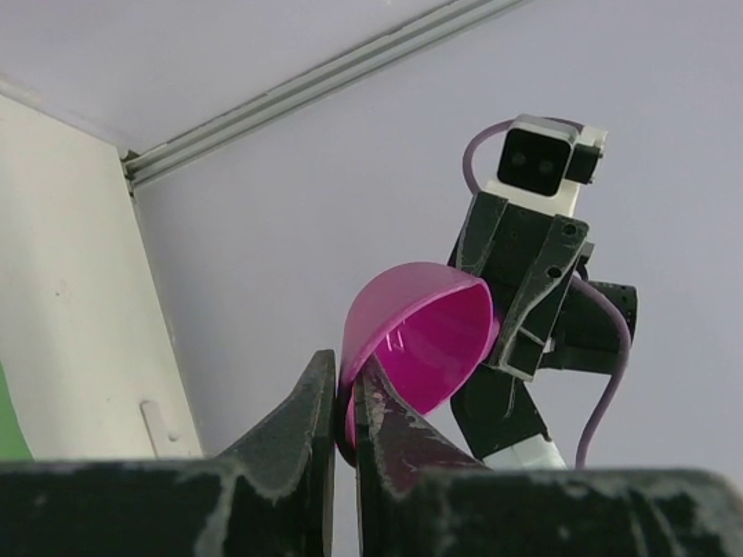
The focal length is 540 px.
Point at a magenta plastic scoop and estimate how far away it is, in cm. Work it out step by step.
Pixel: (446, 335)
Opposite edges: (380, 274), (436, 407)
Apparent span = √((436 - 380)² + (407 - 274)²) = 144 px
Actual span ≈ 4.9 cm
Distance = focal length · actual span / apparent span = 540 · 4.9 / 144 = 18.4 cm
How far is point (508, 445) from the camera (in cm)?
38.5
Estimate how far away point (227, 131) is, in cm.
81.3
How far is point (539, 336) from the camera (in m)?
0.296
